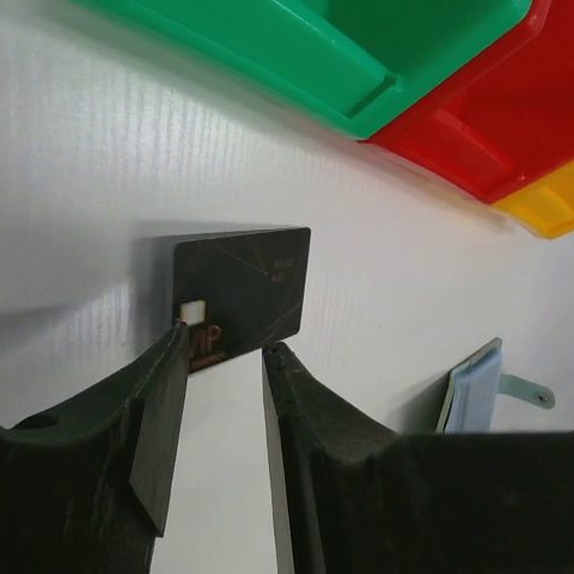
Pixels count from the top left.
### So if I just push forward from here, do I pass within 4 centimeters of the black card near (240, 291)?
yes

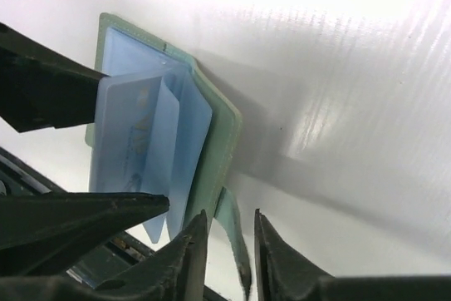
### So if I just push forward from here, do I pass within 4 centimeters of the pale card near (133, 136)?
no

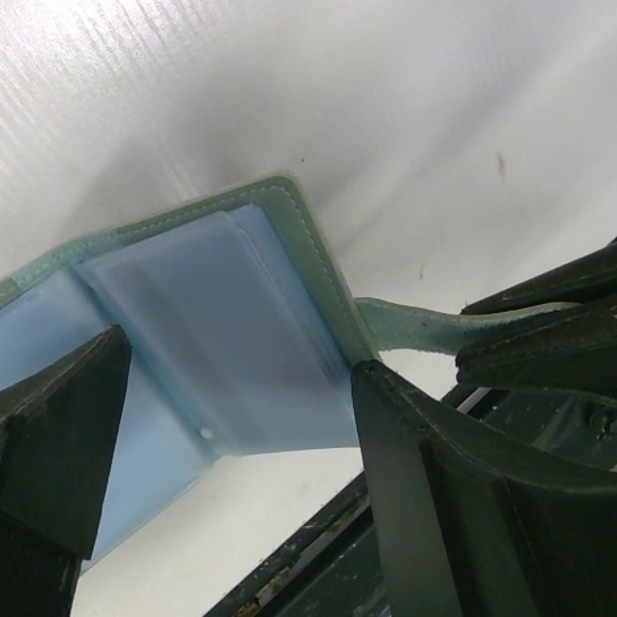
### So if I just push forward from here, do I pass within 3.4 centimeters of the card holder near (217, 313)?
yes

